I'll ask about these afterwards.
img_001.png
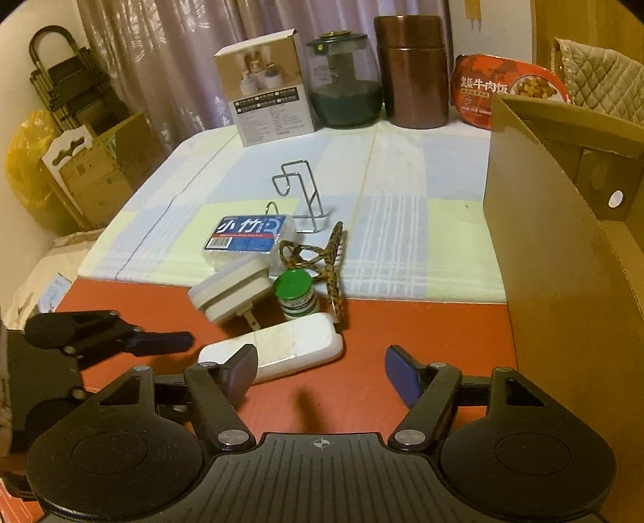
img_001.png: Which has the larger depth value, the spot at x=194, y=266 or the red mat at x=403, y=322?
the spot at x=194, y=266
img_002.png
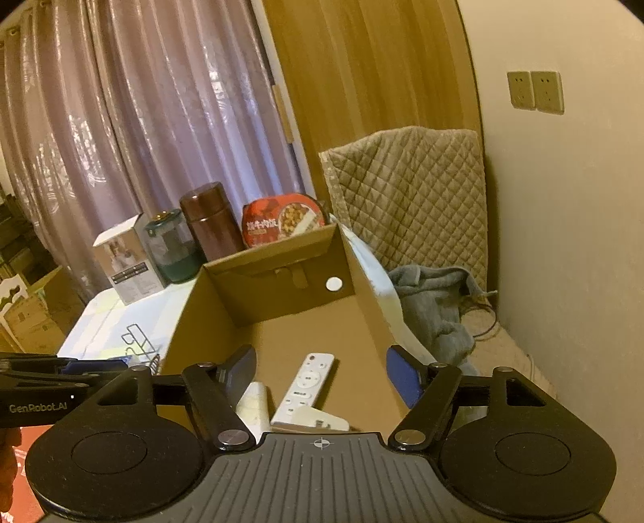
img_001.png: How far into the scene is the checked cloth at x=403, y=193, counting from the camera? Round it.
0.32 meters
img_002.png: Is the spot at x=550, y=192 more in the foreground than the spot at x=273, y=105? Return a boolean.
true
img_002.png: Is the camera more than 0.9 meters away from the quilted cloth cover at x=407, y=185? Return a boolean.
false
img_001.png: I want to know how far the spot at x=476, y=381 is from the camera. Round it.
0.09 meters
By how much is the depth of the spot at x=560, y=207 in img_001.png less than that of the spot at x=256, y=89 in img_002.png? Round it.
1.13 meters
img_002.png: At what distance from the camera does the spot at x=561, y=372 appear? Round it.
0.59 meters
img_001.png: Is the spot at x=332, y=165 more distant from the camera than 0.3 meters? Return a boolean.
true
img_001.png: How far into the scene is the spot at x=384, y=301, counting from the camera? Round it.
0.23 meters
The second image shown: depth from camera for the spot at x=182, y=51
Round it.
1.06 meters
